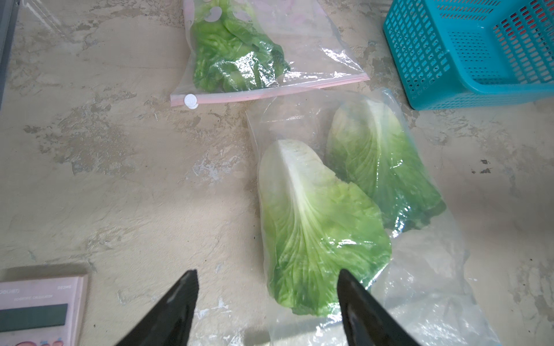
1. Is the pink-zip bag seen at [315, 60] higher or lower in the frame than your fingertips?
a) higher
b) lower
a
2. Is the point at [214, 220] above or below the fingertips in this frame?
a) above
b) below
a
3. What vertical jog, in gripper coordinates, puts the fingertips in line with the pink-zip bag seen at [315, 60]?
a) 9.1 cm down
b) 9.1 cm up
b
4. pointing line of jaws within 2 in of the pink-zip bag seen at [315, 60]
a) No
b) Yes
a
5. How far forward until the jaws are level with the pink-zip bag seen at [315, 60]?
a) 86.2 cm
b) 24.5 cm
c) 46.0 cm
b
